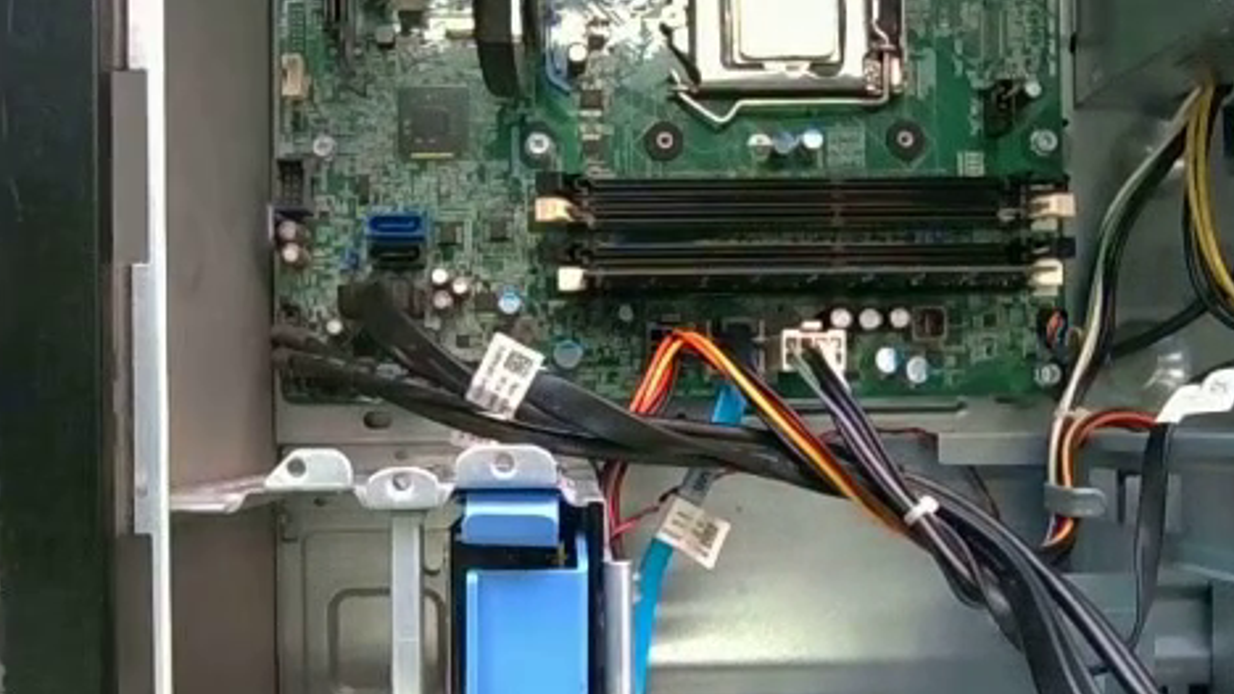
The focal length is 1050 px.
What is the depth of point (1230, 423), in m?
0.250
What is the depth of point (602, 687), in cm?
19.1
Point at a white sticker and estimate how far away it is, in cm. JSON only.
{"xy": [510, 365], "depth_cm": 24.9}
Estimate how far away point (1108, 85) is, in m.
0.317
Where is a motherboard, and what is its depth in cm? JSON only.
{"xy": [652, 56], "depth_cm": 32.2}
